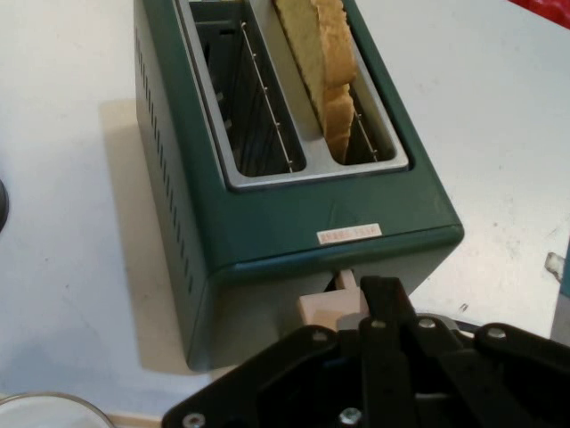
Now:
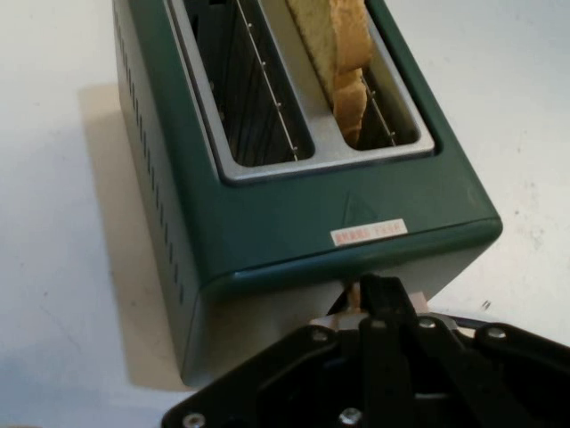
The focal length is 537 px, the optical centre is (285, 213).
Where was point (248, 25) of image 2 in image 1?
[253, 55]
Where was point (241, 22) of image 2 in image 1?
[247, 52]
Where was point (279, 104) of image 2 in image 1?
[278, 124]
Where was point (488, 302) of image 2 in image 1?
[466, 305]
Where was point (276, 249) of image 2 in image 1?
[271, 245]
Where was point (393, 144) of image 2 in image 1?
[374, 160]
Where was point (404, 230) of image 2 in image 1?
[379, 233]
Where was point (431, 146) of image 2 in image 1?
[406, 162]
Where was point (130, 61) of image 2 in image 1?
[150, 83]
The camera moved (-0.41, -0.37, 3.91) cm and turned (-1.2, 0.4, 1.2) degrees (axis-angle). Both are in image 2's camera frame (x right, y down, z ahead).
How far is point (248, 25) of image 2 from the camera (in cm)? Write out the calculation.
Match in image 1: (253, 55)
Lens distortion: small
Corrected for the turn = (253, 55) rotated by (1.2, -0.4, -1.2) degrees = (246, 43)
Shift in y = 43 - 25 = 18 px
Pixels from centre = 43 - 213 = -170 px
Depth = (focal length · move down - pixels from centre · move ahead) / shift = (537 · (-0.37) - (-170) · 3.91) / 18 = (-198.69 - (-664.7)) / 18 = 466.01 / 18 = 25.9 cm
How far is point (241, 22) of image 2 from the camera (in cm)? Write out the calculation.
Match in image 1: (247, 52)
Lens distortion: small
Corrected for the turn = (247, 52) rotated by (1.2, -0.4, -1.2) degrees = (239, 40)
Shift in y = 40 - 22 = 18 px
Pixels from centre = 40 - 213 = -173 px
Depth = (focal length · move down - pixels from centre · move ahead) / shift = (537 · (-0.37) - (-173) · 3.91) / 18 = (-198.69 - (-676.43)) / 18 = 477.74 / 18 = 26.5 cm
